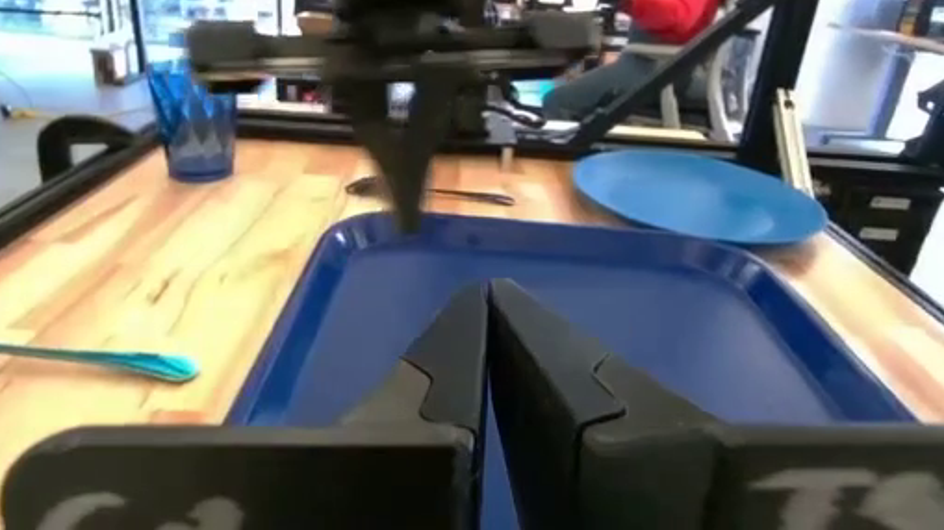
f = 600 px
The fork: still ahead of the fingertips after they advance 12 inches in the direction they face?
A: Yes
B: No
B
